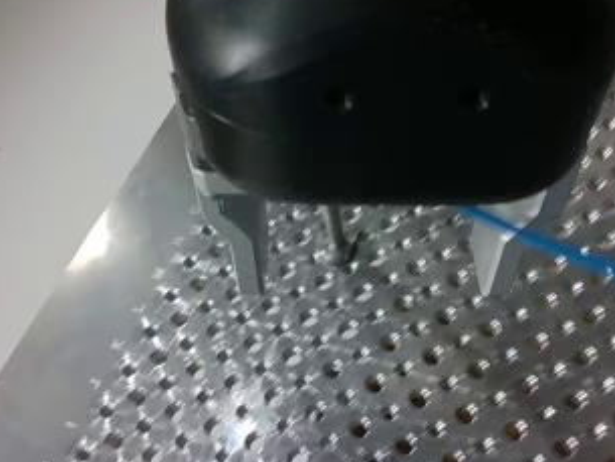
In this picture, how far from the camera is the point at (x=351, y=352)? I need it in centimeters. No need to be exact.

It's 28 centimeters away.

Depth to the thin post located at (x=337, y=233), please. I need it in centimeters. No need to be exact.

I'd say 29 centimeters.

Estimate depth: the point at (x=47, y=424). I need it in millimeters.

The camera is 279 millimeters from the point at (x=47, y=424).

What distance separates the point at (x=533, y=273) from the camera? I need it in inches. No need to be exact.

The point at (x=533, y=273) sits about 11 inches away.

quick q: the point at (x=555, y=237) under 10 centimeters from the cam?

no

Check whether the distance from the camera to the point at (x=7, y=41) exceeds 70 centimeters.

yes

